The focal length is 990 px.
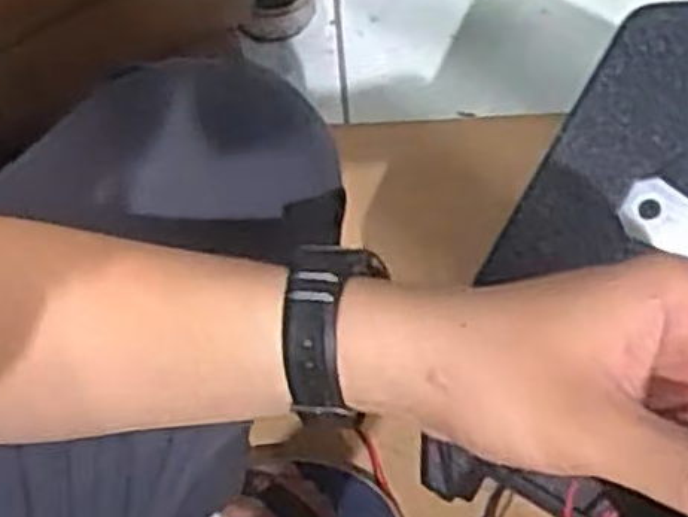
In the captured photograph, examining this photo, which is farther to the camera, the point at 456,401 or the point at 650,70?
the point at 650,70

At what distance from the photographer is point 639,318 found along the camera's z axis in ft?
0.986

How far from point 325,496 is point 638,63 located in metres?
0.447

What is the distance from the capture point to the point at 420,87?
0.994 meters

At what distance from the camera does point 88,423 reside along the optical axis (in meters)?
0.366

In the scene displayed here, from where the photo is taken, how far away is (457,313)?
312mm

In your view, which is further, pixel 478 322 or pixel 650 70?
pixel 650 70

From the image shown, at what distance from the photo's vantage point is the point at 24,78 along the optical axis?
791mm

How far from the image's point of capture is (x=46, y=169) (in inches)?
16.80

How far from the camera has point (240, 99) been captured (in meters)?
0.430

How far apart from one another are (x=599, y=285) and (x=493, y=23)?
768 mm

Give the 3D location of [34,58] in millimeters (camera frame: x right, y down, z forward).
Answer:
(-252, -162, 782)

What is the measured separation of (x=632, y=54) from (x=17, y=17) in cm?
46.1

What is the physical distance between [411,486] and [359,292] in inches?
22.47

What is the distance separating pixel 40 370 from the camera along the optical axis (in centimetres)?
34.4

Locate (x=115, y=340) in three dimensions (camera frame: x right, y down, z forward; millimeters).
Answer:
(-79, 28, 340)

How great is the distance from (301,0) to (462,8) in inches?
6.93

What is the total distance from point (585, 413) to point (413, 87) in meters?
0.733

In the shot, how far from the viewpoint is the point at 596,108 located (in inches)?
21.40

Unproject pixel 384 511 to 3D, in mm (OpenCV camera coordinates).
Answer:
(32, 209, 845)
